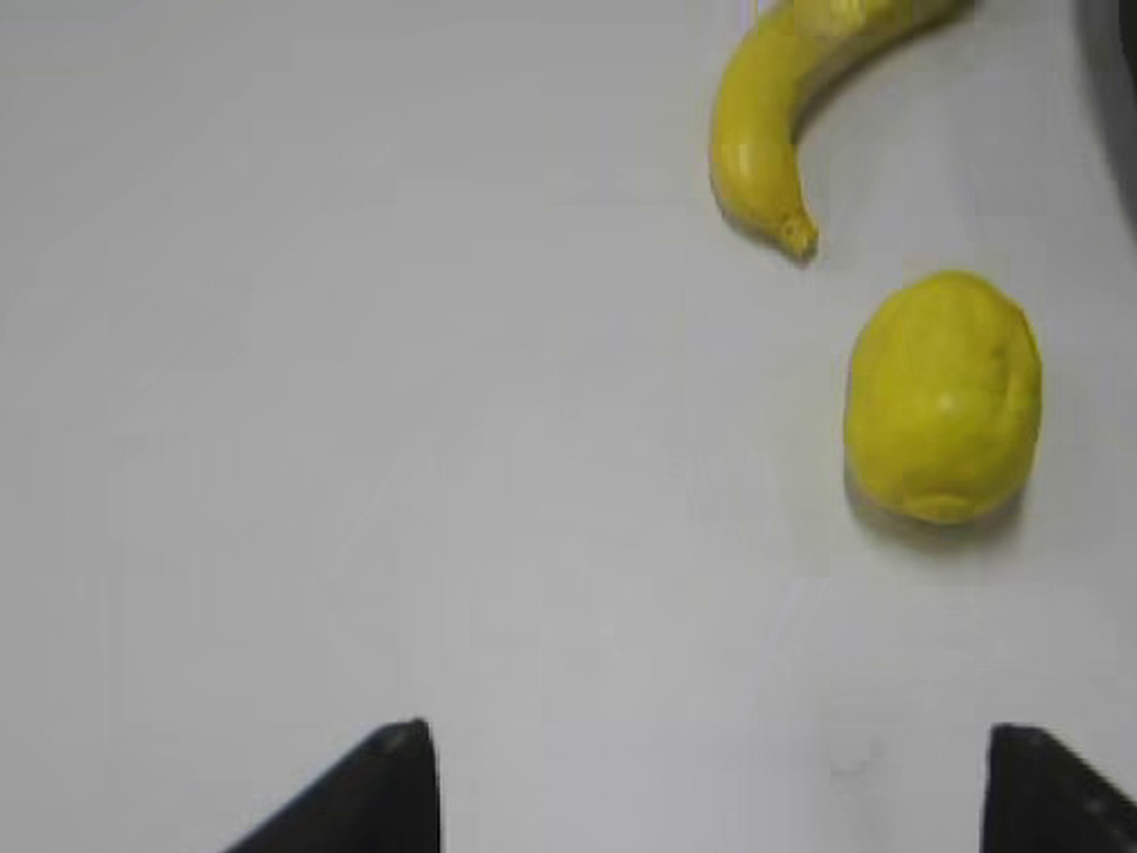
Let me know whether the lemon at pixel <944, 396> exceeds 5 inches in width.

no

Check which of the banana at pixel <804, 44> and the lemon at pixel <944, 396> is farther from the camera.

banana

